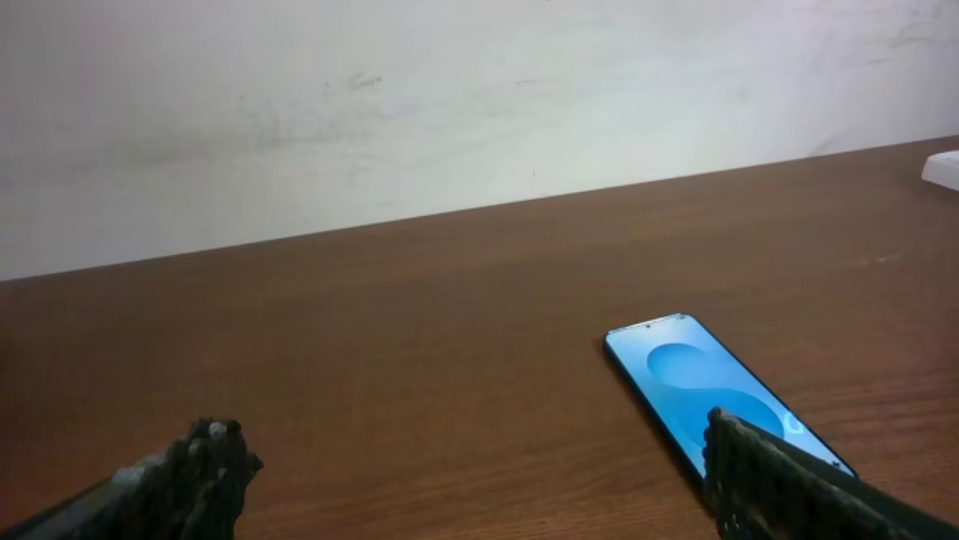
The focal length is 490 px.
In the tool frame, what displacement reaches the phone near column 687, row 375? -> 14.0 cm to the right, 13.6 cm down, 19.4 cm forward.
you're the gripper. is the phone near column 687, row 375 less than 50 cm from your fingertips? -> Yes.
